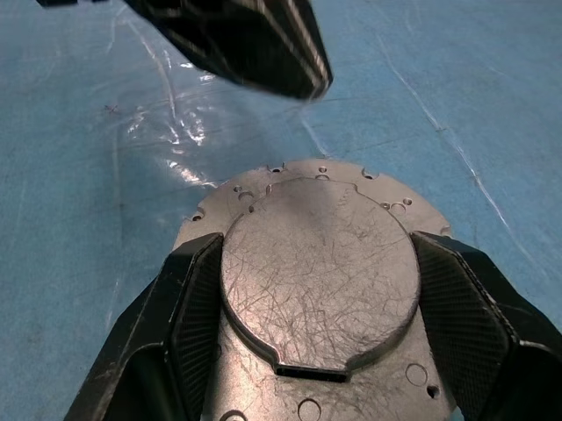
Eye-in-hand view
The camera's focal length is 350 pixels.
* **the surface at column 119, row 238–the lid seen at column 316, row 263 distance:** 10 centimeters
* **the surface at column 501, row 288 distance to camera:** 7 centimeters
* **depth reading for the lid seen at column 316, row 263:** 9 centimeters
